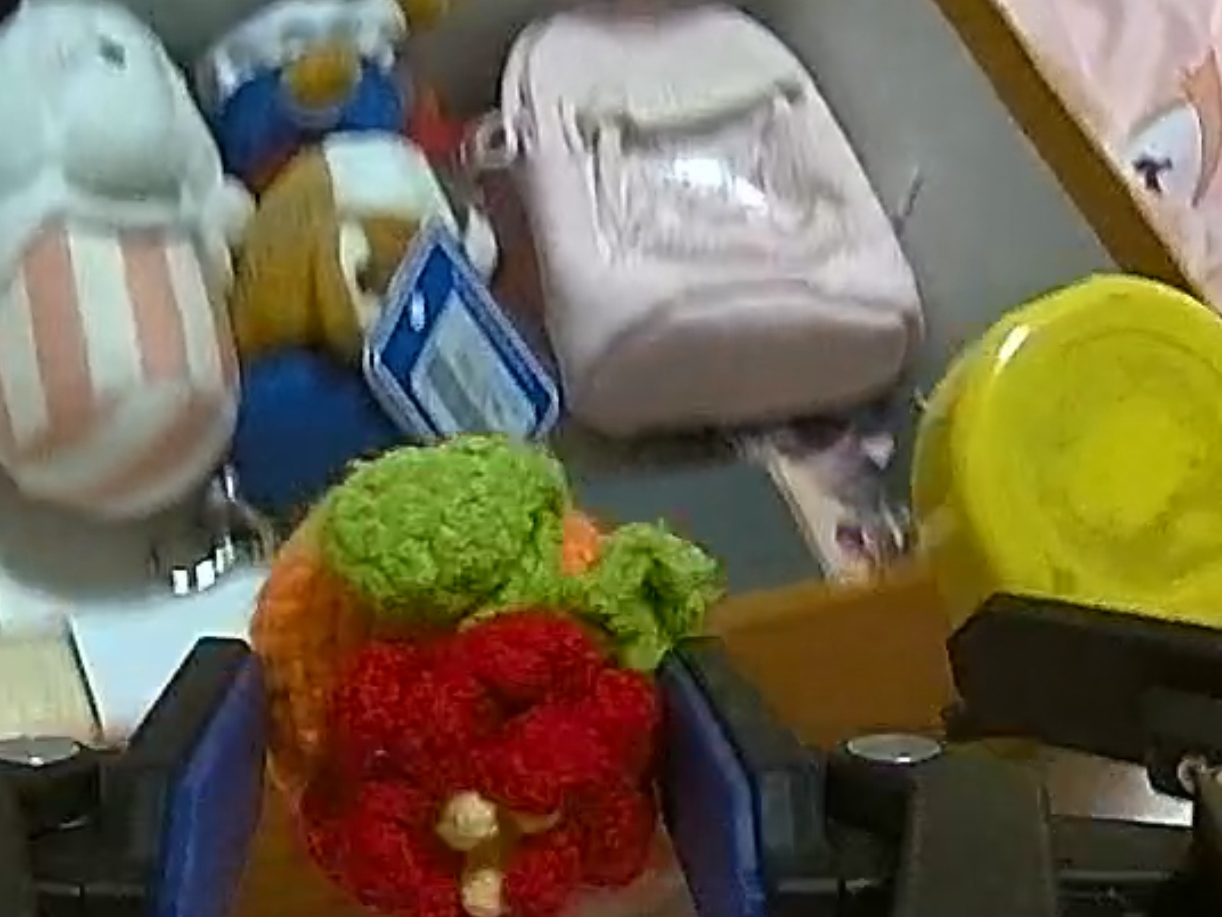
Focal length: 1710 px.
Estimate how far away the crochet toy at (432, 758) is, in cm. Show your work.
Actual size ≈ 3.9 cm
Edge pixels: (349, 895), (580, 518)
Size in the image = sqrt((580 - 349)^2 + (895 - 518)^2) = 442 px
Depth = focal length * actual size / size in the image = 1710 * 3.9 / 442 = 15.1 cm
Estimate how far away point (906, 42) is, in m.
0.41
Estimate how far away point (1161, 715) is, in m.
0.17
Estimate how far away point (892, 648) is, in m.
0.26
